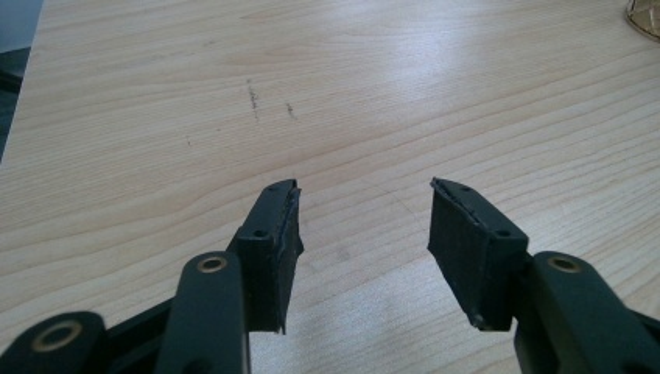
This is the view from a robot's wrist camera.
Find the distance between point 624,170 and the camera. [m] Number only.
0.179
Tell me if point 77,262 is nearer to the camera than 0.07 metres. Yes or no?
no
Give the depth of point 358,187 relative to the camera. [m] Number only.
0.179
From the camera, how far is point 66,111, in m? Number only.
0.222
